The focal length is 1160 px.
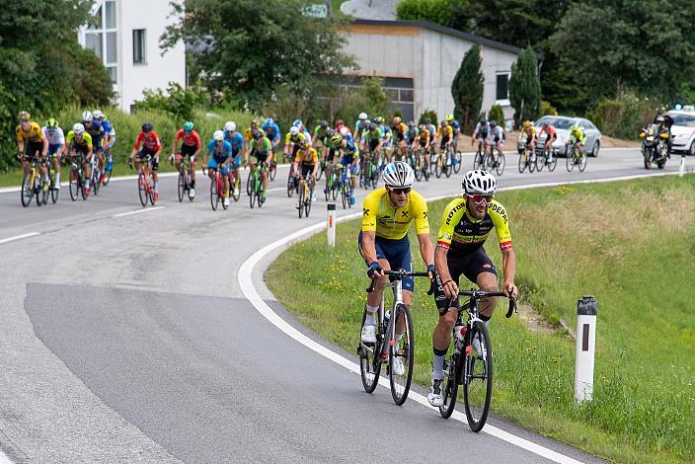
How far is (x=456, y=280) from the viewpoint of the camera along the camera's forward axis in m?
9.15

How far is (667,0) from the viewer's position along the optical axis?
62594 millimetres

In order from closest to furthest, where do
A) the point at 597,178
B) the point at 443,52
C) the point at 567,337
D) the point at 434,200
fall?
the point at 567,337 → the point at 434,200 → the point at 597,178 → the point at 443,52

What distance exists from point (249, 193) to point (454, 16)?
55104mm

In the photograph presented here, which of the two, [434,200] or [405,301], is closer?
[405,301]

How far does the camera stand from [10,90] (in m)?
31.9

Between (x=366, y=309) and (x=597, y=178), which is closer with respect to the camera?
(x=366, y=309)

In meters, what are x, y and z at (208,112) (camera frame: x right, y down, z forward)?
(-5.53, -4.78, 46.41)

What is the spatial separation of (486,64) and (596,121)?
278 inches

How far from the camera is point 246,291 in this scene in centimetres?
1446

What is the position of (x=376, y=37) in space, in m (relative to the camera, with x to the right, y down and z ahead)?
(1.45, -9.74, 58.16)

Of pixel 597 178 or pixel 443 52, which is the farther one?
pixel 443 52

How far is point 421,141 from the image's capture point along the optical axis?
34.1 m

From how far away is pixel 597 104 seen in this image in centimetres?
6438

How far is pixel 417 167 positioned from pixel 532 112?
29.3m

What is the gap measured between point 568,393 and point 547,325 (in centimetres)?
865

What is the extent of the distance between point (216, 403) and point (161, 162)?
28.8 metres

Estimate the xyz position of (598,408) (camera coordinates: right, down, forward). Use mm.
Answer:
(1989, 1395, 9219)

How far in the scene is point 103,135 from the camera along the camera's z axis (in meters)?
25.5

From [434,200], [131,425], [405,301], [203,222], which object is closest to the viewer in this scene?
[131,425]

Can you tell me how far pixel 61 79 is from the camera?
3378 centimetres

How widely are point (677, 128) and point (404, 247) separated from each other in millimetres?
41373

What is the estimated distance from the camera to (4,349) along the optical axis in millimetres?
10094
